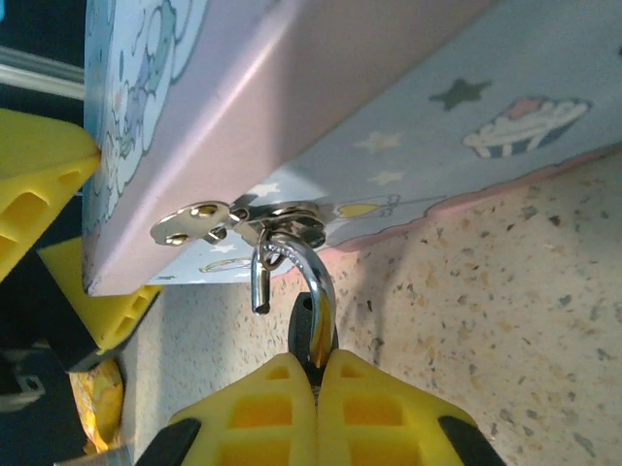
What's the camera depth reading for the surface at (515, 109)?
Seen from the camera, the surface at (515, 109) lies at a depth of 5.4 centimetres.
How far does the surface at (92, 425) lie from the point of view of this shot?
The surface at (92, 425) lies at roughly 43.0 centimetres from the camera.
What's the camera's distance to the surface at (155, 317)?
From the lens, the surface at (155, 317) is about 33.4 centimetres away.
